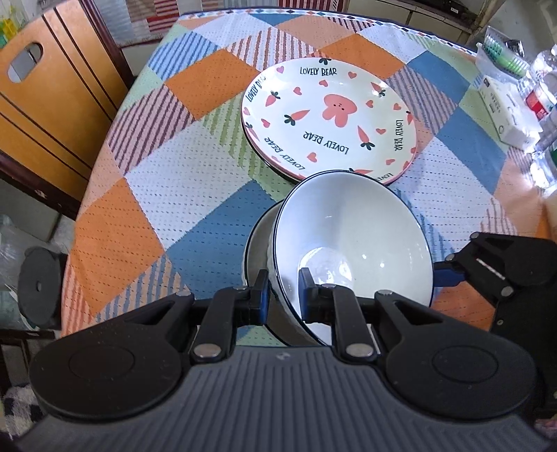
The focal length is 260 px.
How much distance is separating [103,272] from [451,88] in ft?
2.012

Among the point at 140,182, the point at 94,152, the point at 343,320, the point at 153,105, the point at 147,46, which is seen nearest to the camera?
the point at 343,320

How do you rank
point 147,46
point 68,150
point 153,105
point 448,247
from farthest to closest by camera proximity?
point 147,46, point 68,150, point 153,105, point 448,247

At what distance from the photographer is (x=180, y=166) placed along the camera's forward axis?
0.946 feet

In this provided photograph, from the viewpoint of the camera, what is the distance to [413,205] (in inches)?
10.85

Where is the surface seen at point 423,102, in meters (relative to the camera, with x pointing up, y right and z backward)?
(0.180, 0.228, -0.343)

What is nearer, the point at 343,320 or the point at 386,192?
the point at 343,320

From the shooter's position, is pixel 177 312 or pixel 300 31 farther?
pixel 300 31

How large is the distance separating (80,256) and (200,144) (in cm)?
20.8

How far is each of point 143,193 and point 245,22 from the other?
15.84 inches

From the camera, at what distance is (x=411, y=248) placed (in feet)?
0.547

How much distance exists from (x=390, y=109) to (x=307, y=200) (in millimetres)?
213

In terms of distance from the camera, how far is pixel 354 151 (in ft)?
0.882

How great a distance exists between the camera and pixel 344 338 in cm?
6.5

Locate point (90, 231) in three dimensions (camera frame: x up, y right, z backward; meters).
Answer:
(-0.021, -0.233, -0.254)

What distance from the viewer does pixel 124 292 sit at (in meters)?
0.232

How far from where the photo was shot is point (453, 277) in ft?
0.485

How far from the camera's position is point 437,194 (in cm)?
28.1

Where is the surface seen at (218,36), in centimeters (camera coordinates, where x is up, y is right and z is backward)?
(33.5, -11.9, -39.6)

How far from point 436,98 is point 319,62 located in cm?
22.1

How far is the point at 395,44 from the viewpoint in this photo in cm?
40.8

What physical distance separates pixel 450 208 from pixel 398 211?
16.8 cm

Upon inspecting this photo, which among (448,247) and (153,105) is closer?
(448,247)
